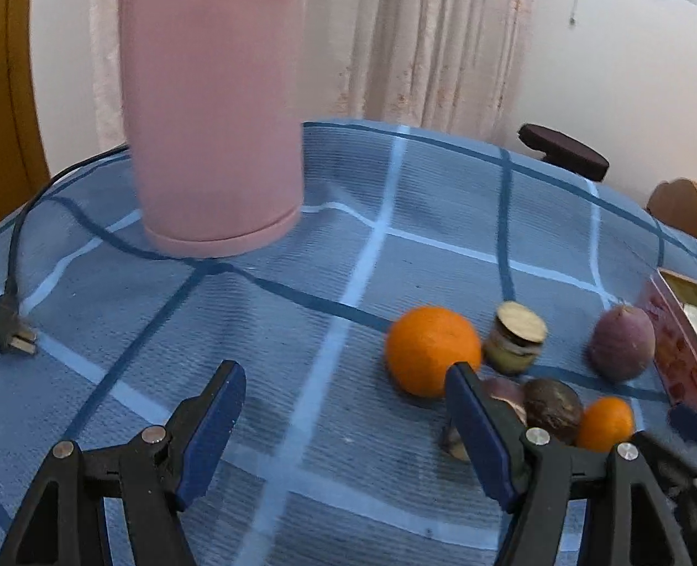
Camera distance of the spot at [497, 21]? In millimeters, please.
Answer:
Approximately 1389 millimeters.
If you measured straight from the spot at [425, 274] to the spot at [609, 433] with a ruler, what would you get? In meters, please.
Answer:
Approximately 0.159 meters.
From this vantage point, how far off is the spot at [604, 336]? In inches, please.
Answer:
Approximately 6.6 inches.
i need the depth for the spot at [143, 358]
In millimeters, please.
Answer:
Approximately 152 millimeters.
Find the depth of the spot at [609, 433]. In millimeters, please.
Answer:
Approximately 116 millimeters.
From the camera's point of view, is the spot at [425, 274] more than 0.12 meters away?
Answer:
Yes.
